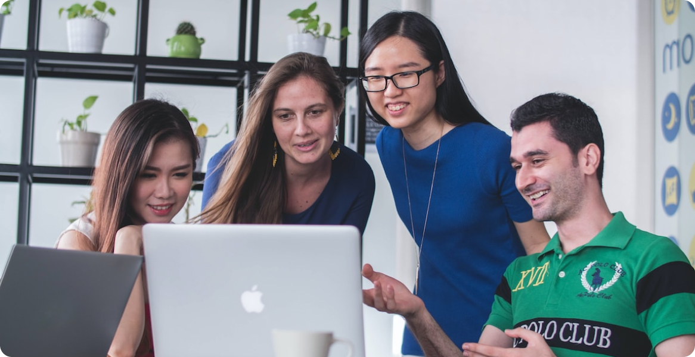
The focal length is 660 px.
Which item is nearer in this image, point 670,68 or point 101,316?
point 101,316

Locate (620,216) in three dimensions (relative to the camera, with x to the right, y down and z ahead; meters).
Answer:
(0.59, 0.08, 1.43)

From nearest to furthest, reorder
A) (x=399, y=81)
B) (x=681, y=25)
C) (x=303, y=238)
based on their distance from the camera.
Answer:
(x=303, y=238) < (x=399, y=81) < (x=681, y=25)

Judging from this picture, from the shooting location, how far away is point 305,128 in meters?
1.86

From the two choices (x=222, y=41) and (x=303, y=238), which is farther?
(x=222, y=41)

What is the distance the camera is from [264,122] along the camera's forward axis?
193cm

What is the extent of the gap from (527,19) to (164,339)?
9.52 feet

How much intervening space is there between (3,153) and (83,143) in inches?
23.7

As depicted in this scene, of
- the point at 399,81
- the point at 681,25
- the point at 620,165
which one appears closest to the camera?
the point at 399,81

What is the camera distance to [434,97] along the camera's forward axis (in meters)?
1.88

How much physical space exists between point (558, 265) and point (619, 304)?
0.17m

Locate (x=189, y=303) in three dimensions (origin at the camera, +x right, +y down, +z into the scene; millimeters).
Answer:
(-260, 207, 1091)

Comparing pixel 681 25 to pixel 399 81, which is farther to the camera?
pixel 681 25

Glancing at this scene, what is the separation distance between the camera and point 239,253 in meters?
1.07

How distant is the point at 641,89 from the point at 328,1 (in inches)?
62.6

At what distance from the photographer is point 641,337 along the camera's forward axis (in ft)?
4.30

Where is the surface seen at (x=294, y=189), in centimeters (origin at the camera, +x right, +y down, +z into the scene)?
(-17, 3, 207)

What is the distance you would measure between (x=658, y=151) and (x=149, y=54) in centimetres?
245

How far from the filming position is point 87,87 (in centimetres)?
319

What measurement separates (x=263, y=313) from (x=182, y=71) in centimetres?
222

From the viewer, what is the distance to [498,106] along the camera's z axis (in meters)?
3.45

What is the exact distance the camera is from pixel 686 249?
2656 millimetres

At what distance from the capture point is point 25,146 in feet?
9.27
